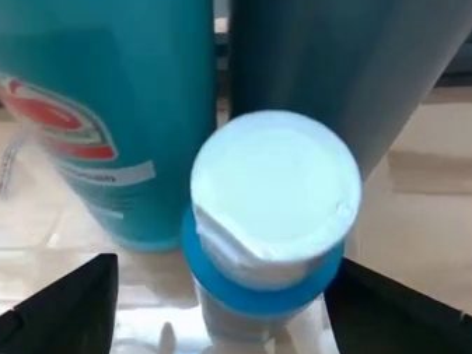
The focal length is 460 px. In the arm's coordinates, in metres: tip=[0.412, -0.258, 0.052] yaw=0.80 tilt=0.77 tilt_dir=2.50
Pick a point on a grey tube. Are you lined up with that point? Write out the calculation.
Grey tube: at (355, 41)
Going straight down, the gripper lands at: (223, 273)
Offset right in the image ~ 0.024 m
Offset up in the image ~ 0.028 m
Image right, in the arm's axes = (cos(yaw), sin(yaw)) = (cos(0.80), sin(0.80)) = (0.697, 0.717)
Image up, in the arm's axes = (-sin(yaw), cos(yaw)) = (-0.717, 0.697)
Move = offset right * image right + offset up * image up = 0.024 * (0.697, 0.717) + 0.028 * (-0.717, 0.697) = (-0.003, 0.037) m
New position = tip + move = (0.412, -0.258) + (-0.003, 0.037) = (0.409, -0.221) m
Distance to move = sqrt((-0.003)**2 + 0.037**2) = 0.037 m
Lined up (within 0.02 m)? 0.037 >= 0.02, so no
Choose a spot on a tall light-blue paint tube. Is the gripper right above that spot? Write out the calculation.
Tall light-blue paint tube: at (98, 83)
Going straight down, the gripper lands at: (223, 273)
Offset right in the image ~ -0.017 m
Offset up in the image ~ 0.019 m
Image right, in the arm's axes = (cos(yaw), sin(yaw)) = (cos(0.80), sin(0.80)) = (0.697, 0.717)
Image up, in the arm's axes = (-sin(yaw), cos(yaw)) = (-0.717, 0.697)
Move = offset right * image right + offset up * image up = -0.017 * (0.697, 0.717) + 0.019 * (-0.717, 0.697) = (-0.025, 0.001) m
New position = tip + move = (0.412, -0.258) + (-0.025, 0.001) = (0.387, -0.257) m
Distance to move = sqrt((-0.025)**2 + 0.001**2) = 0.025 m
Lined up (within 0.02 m)? 0.025 >= 0.02, so no
